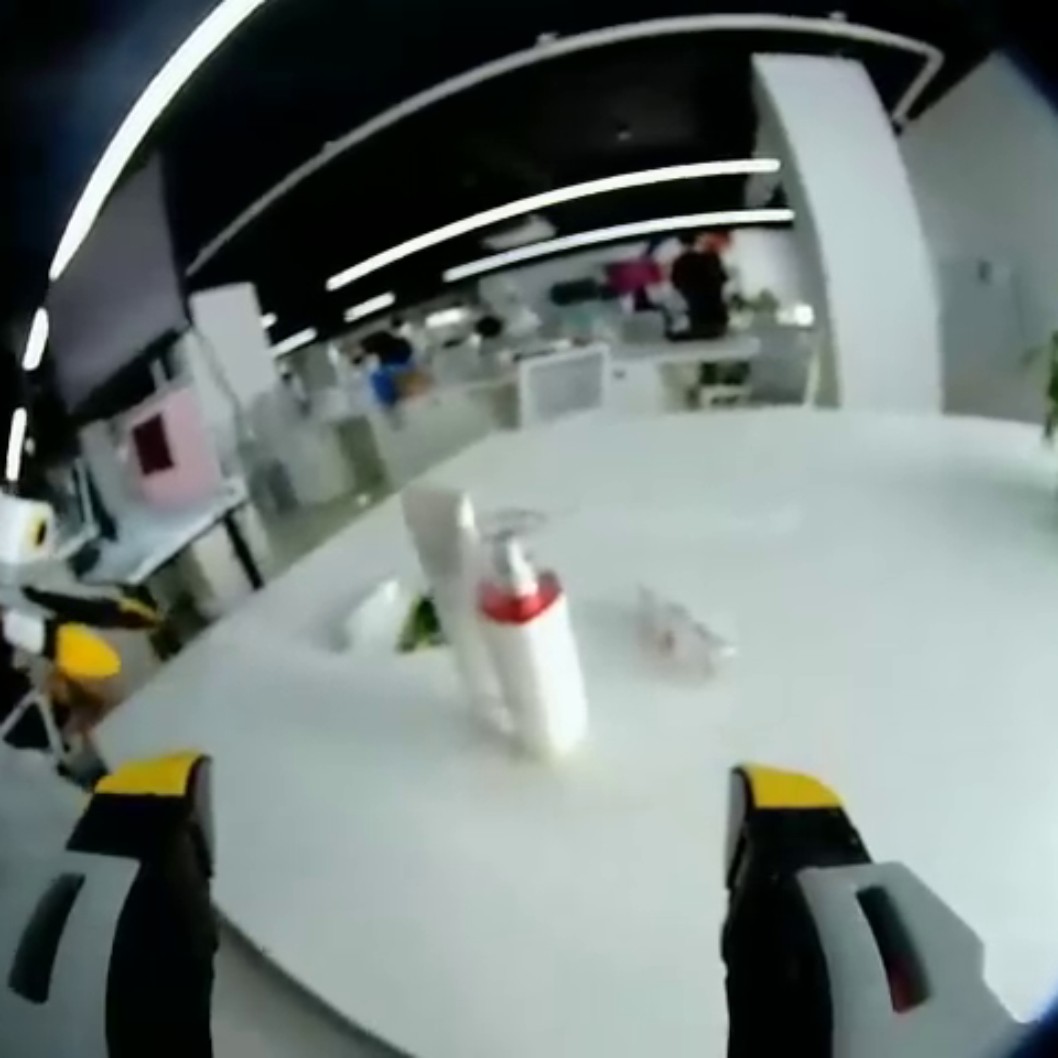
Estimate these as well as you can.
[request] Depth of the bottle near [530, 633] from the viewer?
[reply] 0.244 m
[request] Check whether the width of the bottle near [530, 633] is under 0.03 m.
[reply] no
